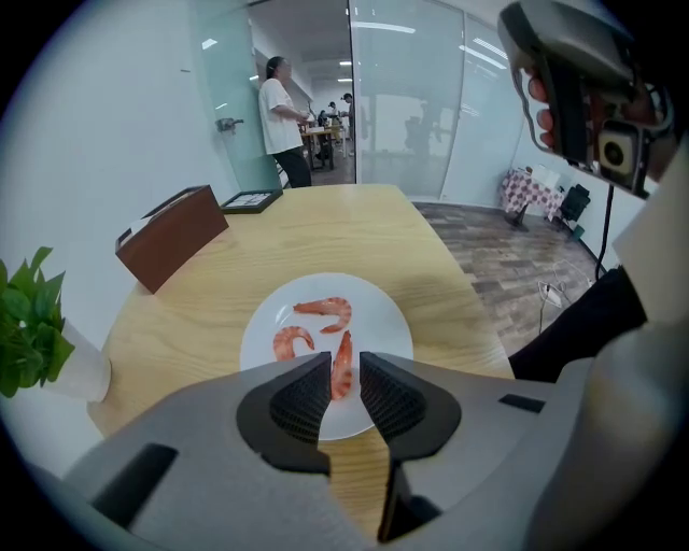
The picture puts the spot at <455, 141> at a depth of 134 cm.
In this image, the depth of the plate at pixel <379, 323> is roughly 15 cm.
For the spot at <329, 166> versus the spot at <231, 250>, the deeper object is the spot at <329, 166>.
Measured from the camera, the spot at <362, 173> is 168 cm away.
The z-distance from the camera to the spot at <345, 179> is 265 cm.
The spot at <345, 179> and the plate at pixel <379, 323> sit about 304 cm from each other.
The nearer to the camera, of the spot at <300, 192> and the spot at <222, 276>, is the spot at <222, 276>.
